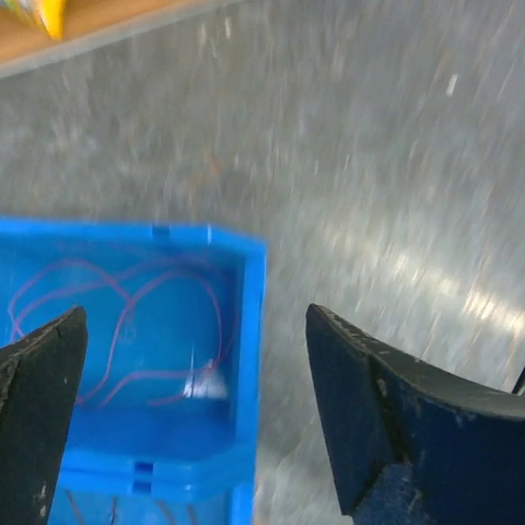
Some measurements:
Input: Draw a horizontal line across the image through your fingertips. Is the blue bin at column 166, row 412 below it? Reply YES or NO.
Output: YES.
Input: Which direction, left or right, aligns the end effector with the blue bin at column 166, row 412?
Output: Left.
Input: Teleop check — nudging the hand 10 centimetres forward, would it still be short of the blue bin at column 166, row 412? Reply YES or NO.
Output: NO.
